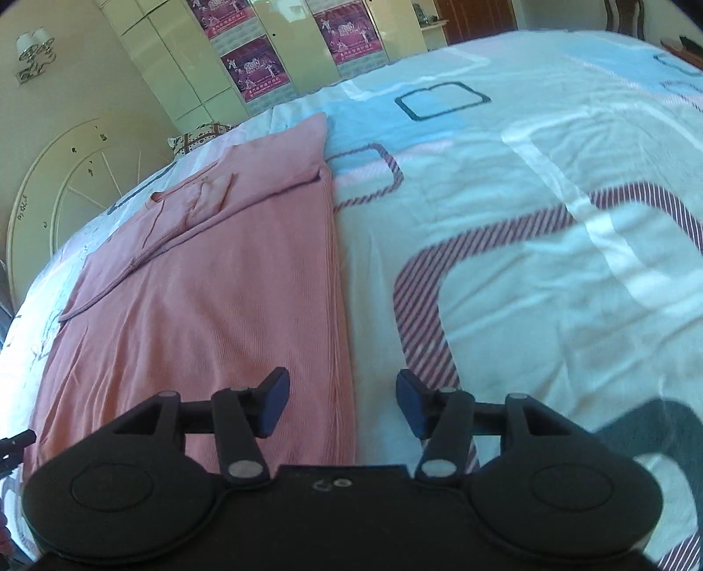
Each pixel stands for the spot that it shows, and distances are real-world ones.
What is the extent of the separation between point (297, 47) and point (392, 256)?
2.412 metres

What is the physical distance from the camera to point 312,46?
5.950 feet

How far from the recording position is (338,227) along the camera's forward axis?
0.248 meters

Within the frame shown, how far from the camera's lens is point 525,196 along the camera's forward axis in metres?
0.194

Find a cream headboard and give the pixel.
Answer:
(56, 194)

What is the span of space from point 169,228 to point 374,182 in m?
0.280

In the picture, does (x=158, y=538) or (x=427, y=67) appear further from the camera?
(x=427, y=67)

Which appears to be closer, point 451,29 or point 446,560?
point 446,560

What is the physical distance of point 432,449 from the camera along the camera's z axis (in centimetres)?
6.4

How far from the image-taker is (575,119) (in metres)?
0.220

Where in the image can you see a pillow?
(197, 133)

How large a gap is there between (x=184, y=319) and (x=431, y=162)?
0.806 ft

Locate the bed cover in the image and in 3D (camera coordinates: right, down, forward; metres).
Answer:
(527, 219), at (0.117, -0.052, 0.183)

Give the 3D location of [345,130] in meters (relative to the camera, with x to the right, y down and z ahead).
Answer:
(0.000, -0.214, 0.371)

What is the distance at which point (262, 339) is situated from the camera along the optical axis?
0.664 ft

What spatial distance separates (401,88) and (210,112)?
226.5 centimetres

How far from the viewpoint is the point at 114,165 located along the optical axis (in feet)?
4.347

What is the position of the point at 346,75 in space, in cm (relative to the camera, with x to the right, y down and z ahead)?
(0.9, -166.8, 201.1)

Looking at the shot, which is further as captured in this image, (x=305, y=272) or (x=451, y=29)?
(x=451, y=29)

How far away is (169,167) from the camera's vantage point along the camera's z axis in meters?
0.634
